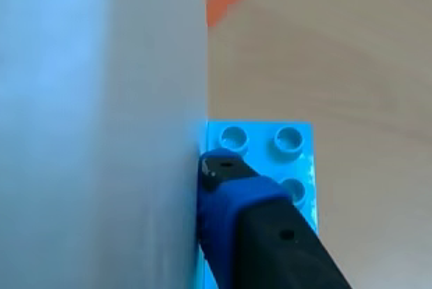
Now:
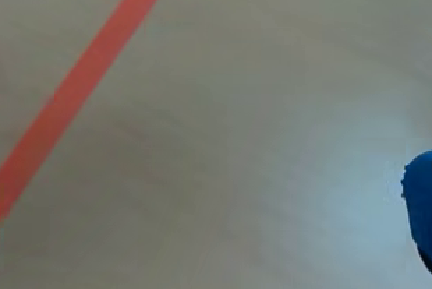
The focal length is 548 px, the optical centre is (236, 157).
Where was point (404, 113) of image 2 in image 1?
out of view
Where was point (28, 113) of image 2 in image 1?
out of view
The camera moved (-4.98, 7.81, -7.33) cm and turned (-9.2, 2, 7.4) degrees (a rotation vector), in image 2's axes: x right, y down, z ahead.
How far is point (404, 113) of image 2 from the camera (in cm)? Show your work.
Same point in image 1: out of view, so can't triangulate
Depth ≈ 31.8 cm
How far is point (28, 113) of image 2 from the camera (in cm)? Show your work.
Same point in image 1: out of view, so can't triangulate
Depth ≈ 31.9 cm
